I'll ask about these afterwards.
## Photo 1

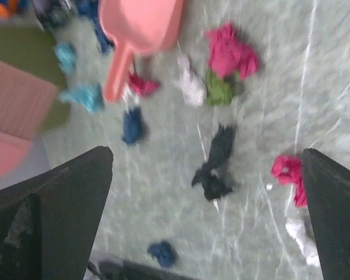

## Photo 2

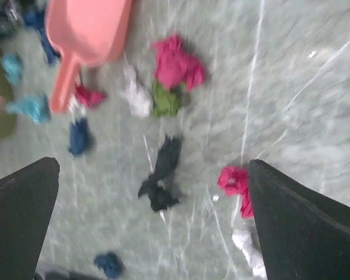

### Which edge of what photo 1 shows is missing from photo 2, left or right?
left

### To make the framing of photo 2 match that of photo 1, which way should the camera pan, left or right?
left

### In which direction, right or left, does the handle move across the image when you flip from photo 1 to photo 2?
left

